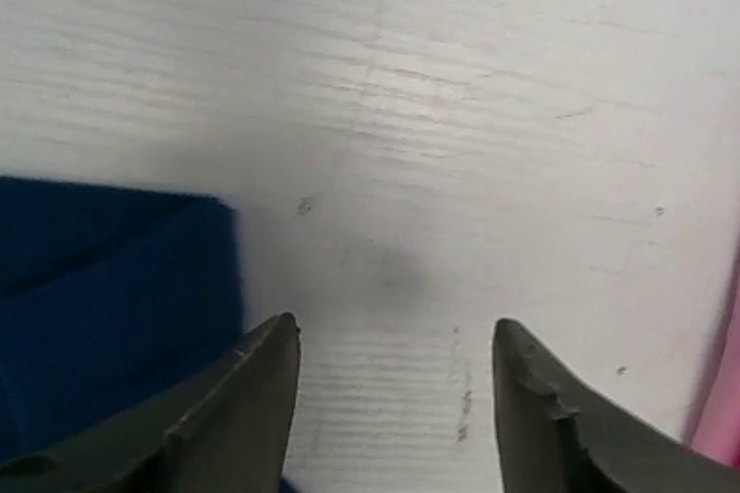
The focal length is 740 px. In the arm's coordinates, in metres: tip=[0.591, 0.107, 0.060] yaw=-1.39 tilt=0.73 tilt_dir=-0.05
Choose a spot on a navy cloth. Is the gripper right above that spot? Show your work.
Navy cloth: at (2, 313)
Going straight down, the gripper lands at: (370, 297)
Error right in the image ≈ -0.083 m
Error up in the image ≈ 0.000 m
Image right, in the arm's axes = (cos(yaw), sin(yaw)) = (cos(-1.39), sin(-1.39)) = (0.180, -0.984)
Image up, in the arm's axes = (-sin(yaw), cos(yaw)) = (0.984, 0.180)
Move = error right * image right + error up * image up = -0.083 * (0.180, -0.984) + 0.000 * (0.984, 0.180) = (-0.015, 0.082) m
Target = tip + move = (0.591, 0.107) + (-0.015, 0.082) = (0.576, 0.189) m
Distance to move = sqrt((-0.015)^2 + 0.082^2) = 0.083 m
Lined up (within 0.02 m)? 0.083 >= 0.02, so no
